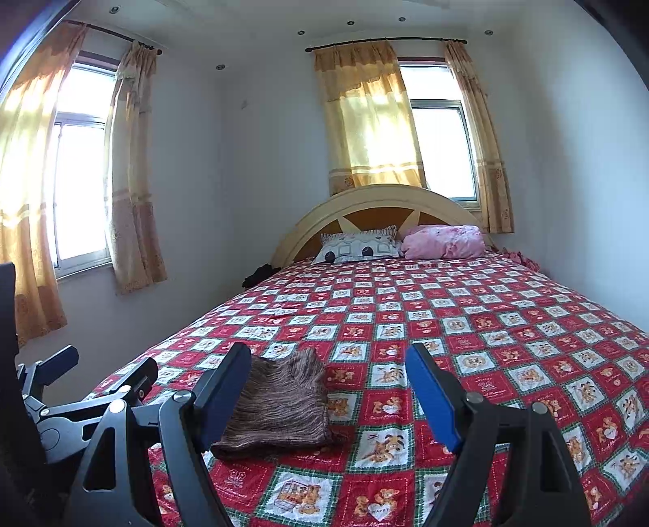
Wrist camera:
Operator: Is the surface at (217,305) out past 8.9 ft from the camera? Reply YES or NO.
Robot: NO.
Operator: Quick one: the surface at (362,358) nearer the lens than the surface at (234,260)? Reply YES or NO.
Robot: YES.
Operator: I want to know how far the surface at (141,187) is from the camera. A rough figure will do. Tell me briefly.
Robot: 4 ft from the camera.
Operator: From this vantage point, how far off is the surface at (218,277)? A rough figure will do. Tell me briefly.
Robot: Somewhere near 7 ft.
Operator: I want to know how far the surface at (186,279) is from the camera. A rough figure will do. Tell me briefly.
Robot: 6 ft, roughly.
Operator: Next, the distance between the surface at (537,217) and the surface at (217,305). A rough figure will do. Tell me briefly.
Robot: Approximately 10 ft.
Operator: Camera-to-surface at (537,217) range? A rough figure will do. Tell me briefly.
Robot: It's 5 ft away.
